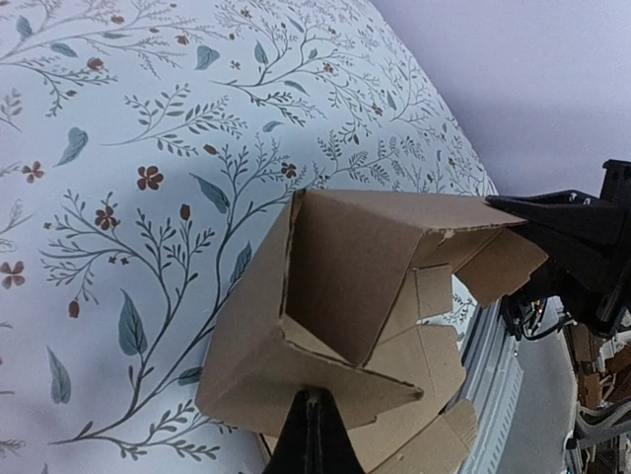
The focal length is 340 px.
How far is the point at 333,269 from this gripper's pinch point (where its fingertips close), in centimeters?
4.3

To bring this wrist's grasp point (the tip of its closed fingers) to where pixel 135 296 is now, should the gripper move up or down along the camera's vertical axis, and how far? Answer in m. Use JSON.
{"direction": "up", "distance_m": 0.020}

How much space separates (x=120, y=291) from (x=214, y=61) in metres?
0.189

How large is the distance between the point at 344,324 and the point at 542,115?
0.634 metres

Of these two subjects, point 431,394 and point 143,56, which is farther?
point 431,394

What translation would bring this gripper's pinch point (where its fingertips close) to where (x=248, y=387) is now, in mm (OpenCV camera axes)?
(-20, -4, 3)

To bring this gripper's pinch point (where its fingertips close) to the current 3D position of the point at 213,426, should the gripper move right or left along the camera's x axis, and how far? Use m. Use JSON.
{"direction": "left", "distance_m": 0.052}

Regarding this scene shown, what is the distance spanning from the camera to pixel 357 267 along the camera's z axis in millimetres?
97

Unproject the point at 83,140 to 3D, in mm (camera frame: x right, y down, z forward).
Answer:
(-130, -52, 156)

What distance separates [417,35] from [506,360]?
1.956ft

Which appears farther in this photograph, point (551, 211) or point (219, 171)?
point (219, 171)

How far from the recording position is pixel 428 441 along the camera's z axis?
0.232 meters

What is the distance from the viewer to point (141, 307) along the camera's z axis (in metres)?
0.152

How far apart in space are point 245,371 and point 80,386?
0.097 metres

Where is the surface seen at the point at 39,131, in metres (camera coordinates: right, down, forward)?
(-0.152, -0.056, 0.139)

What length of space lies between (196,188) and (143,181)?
3.4 centimetres

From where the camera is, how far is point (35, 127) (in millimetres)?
138

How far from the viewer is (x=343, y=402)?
0.339ft

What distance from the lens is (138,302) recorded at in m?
0.152

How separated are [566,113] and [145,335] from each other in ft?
2.283

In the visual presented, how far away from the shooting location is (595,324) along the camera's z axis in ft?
0.480

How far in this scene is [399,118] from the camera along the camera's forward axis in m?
0.397

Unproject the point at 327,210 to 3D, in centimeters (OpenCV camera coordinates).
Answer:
(0.5, -0.7, 10.8)

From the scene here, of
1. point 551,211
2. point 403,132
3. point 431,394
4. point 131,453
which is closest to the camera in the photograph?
point 131,453

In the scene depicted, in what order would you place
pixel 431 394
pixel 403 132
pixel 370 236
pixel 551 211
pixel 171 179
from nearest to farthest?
pixel 370 236, pixel 551 211, pixel 171 179, pixel 431 394, pixel 403 132

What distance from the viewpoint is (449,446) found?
242 millimetres

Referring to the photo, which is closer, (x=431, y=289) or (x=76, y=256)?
(x=76, y=256)
